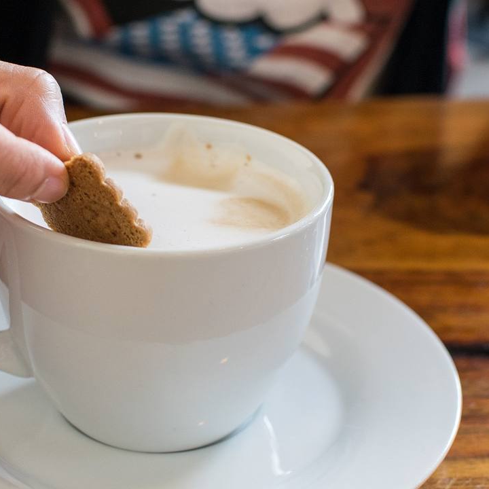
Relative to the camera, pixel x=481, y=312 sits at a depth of 38 centimeters.
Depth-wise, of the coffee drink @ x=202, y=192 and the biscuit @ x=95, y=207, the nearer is the biscuit.
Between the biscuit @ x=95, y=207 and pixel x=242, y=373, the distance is 6 centimeters.
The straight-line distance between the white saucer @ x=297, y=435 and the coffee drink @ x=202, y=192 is 8 centimeters.
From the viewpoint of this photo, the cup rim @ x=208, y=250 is 28 centimeters away.
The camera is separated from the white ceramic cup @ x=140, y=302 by 28 centimeters.
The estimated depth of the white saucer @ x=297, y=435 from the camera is 31 centimeters.
